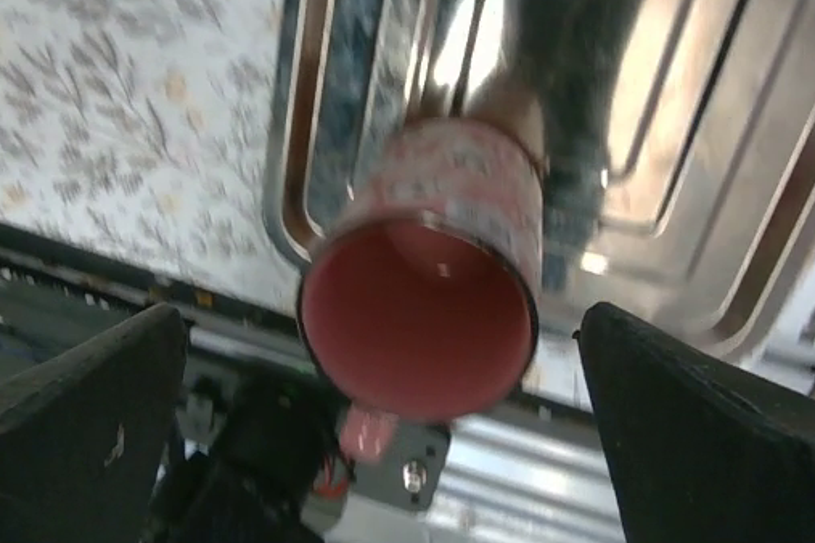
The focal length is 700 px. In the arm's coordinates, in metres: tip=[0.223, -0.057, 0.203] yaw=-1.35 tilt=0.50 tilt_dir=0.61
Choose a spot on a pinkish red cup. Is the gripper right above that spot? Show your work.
Pinkish red cup: at (454, 220)
Where the gripper would land: (472, 98)
Error right in the picture ≈ 0.006 m (measured parallel to the ground, though from here the point appears left of the landing spot)
Error up in the picture ≈ -0.012 m
Picture right, in the arm's axes = (cos(yaw), sin(yaw)) = (cos(-1.35), sin(-1.35)) = (0.219, -0.976)
Picture up, in the arm's axes = (-sin(yaw), cos(yaw)) = (0.976, 0.219)
Move = error right × picture right + error up × picture up = 0.006 × (0.219, -0.976) + (-0.012) × (0.976, 0.219) = (-0.010, -0.008) m
Goal = tip + move = (0.223, -0.057) + (-0.010, -0.008) = (0.213, -0.065) m
Length of the move = √((-0.010)² + (-0.008)²) = 0.013 m
Lined up (within 0.02 m)? 0.013 < 0.02, so yes
